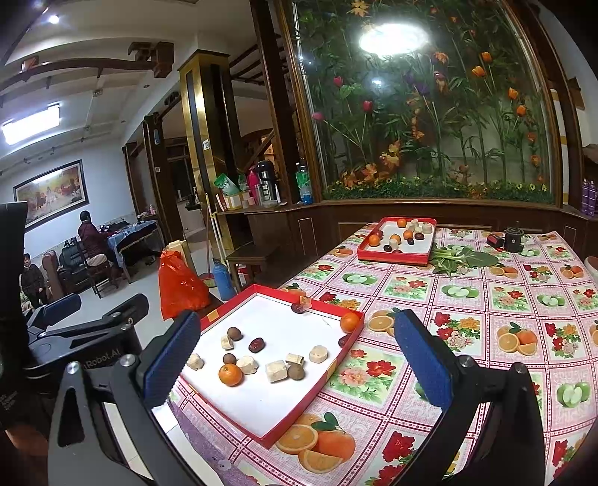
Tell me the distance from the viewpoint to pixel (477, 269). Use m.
0.433 m, roughly.
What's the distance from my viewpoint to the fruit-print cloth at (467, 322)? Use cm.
I'd estimate 30.3 cm.
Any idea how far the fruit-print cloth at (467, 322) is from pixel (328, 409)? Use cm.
About 27.8 cm, straight-line.
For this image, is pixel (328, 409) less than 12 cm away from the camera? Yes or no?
no
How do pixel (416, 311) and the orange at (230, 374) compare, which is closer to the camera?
The orange at (230, 374).
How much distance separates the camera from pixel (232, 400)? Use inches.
Somewhere near 9.9 in.
